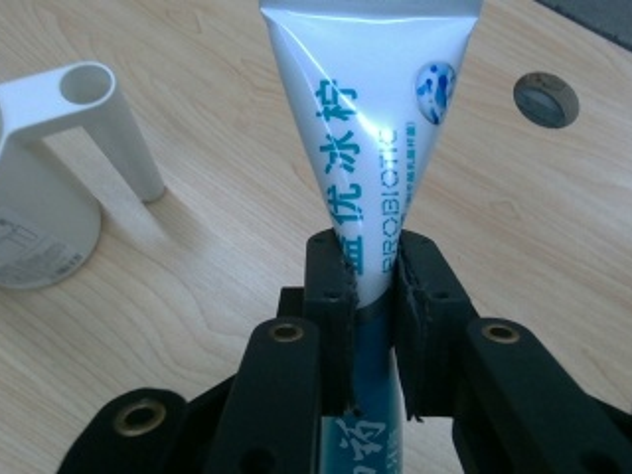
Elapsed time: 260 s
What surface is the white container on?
A light wood-grain tabletop
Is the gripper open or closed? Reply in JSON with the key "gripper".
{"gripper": "closed"}
From the viewpoint of this shot, is the spot at (546, 101) under 400 millimeters away? Write 1 for yes and 0 for no.
1
Tell me the distance from the viewpoint to the spot at pixel (214, 352). Roughly is fine.
About 233 millimeters
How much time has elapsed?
260 s
Could you estimate how far the spot at pixel (119, 208) is from the camera? Roughly is fine.
About 258 millimeters
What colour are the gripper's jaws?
The gripper's jaws are black.
